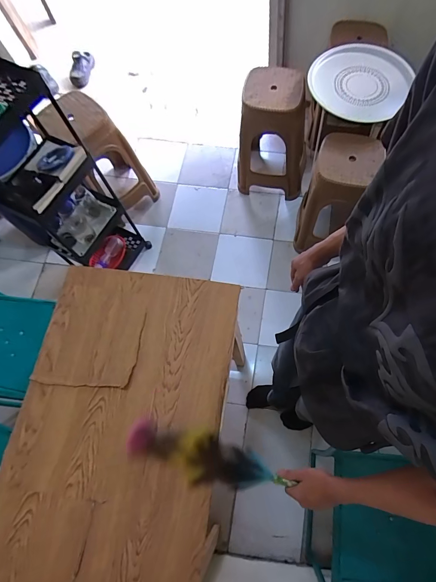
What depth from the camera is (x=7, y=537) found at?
64.8 centimetres

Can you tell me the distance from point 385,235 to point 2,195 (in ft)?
4.188

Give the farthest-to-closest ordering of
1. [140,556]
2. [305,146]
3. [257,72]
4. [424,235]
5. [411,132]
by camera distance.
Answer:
[305,146]
[257,72]
[140,556]
[411,132]
[424,235]

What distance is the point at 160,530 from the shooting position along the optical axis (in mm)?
600

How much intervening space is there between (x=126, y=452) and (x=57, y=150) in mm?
1073

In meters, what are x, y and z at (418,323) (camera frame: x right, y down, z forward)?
(0.165, 0.028, 0.227)

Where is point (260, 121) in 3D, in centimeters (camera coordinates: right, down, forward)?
(21.2, -70.3, 146.7)

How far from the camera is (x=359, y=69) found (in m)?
1.433

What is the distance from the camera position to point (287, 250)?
164.2cm

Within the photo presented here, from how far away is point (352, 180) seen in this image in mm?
1257

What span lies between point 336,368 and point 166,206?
67.29 inches

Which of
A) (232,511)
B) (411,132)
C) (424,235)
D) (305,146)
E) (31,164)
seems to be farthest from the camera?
(305,146)

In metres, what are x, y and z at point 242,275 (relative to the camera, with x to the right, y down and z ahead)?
(0.148, -0.053, 1.628)

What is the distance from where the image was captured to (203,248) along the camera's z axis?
179.1cm

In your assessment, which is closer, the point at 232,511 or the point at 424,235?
the point at 424,235

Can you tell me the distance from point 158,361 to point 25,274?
1.316 meters

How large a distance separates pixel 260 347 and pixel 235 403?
0.289 metres

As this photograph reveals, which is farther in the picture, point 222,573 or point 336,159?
point 336,159

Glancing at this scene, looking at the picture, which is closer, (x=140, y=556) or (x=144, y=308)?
(x=140, y=556)

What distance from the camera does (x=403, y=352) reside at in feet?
0.788

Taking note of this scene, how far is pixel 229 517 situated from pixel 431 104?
142.3 centimetres

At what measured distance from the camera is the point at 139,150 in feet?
7.247

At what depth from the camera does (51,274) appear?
70.10 inches
